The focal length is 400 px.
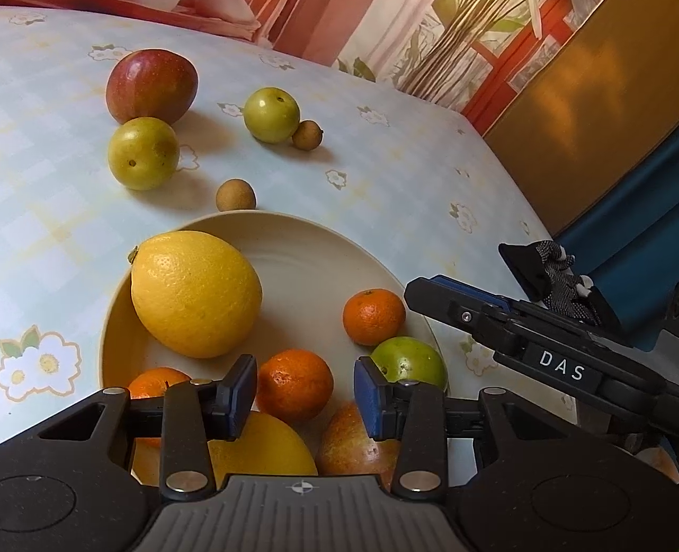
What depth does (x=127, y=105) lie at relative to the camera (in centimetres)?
22.6

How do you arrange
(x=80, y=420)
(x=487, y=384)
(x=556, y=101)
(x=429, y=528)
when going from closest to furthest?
(x=429, y=528), (x=80, y=420), (x=487, y=384), (x=556, y=101)

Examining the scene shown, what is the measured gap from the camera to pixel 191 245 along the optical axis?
0.161m

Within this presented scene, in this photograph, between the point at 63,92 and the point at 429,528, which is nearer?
the point at 429,528

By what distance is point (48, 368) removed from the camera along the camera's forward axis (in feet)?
0.483

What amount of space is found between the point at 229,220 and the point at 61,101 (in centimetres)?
18.4

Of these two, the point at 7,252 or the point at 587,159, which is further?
the point at 587,159

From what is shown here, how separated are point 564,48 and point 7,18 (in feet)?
2.990

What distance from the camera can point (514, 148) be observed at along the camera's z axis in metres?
0.791

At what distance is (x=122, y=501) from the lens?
1.93 inches

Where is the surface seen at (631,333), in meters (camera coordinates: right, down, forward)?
(0.559, 0.108, 0.596)

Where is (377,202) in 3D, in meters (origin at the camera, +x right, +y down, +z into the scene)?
(0.035, -0.066, 0.354)

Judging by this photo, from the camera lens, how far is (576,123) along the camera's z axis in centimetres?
69.8

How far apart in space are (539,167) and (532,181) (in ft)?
0.132

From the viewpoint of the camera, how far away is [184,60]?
0.790 ft

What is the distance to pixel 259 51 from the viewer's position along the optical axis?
0.427m

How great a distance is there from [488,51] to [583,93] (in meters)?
0.242

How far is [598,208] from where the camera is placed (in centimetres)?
77.6

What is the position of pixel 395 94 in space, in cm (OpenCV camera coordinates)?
(8.9, -27.3, 55.1)

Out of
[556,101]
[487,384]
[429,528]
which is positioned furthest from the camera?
[556,101]

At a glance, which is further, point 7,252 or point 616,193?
point 616,193

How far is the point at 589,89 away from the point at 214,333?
0.858 metres

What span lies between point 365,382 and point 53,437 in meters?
0.095
